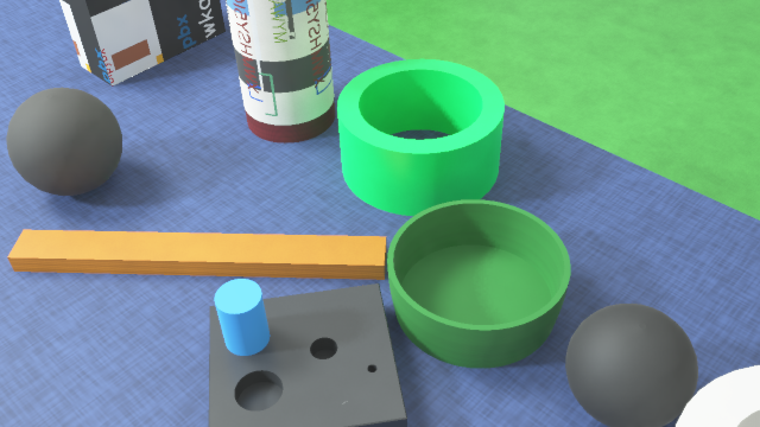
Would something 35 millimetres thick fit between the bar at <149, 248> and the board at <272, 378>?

no

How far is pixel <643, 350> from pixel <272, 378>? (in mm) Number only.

168

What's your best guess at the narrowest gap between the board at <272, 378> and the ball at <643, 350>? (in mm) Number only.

74

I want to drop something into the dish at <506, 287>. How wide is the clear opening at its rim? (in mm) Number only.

86

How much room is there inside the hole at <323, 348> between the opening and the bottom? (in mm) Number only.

9

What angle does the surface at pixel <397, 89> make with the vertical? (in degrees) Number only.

0

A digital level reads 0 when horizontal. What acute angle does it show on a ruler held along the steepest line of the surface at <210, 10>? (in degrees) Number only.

90

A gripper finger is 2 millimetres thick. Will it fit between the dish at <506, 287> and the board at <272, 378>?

yes

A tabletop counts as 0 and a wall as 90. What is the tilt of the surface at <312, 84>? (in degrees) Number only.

90

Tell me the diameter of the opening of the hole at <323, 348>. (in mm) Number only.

13

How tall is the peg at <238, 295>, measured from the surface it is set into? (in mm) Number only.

31

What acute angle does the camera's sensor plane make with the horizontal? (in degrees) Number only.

48

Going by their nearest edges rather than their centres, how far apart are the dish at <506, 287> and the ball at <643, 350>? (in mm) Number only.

15

